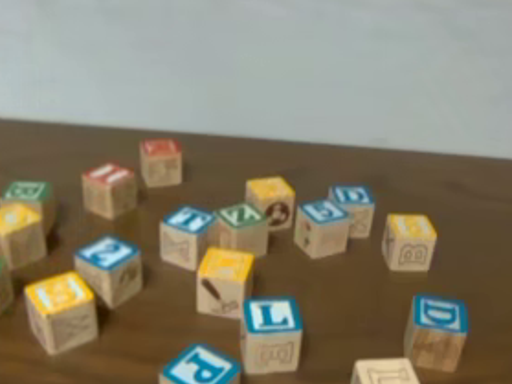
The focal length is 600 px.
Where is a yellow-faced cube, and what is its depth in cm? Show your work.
Pixel: (224, 272)
Opposite edges: (218, 315), (229, 250)
Apparent size = √((229 - 218)² + (315 - 250)²) = 66 px
True size ≈ 4.1 cm
Distance = focal length · true size / apparent size = 600 · 4.1 / 66 = 37.3 cm
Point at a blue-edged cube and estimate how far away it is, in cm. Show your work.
Pixel: (268, 333)
Opposite edges: (271, 298), (271, 372)
Apparent size = 372 - 298 = 74 px
True size ≈ 4.1 cm
Distance = focal length · true size / apparent size = 600 · 4.1 / 74 = 33.2 cm
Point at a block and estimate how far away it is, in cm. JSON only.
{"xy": [199, 381], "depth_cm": 28.2}
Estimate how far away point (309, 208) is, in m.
0.440
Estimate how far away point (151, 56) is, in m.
0.579
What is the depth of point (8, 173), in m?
0.514
